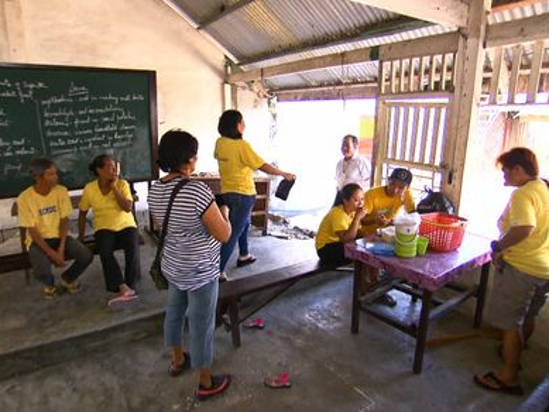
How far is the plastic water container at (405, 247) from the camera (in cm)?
271.7
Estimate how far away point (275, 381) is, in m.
2.619
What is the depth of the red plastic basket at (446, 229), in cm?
285.5
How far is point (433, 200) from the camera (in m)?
3.471
